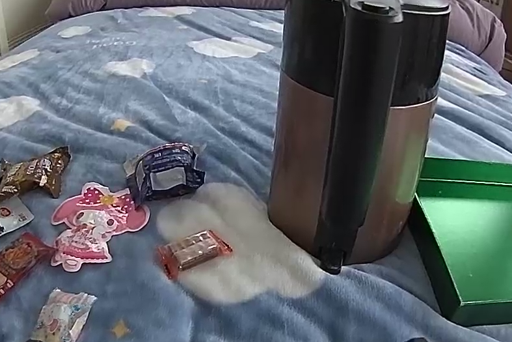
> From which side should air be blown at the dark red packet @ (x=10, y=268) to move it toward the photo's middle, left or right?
Left.
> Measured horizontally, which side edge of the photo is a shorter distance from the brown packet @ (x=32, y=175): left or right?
Left.
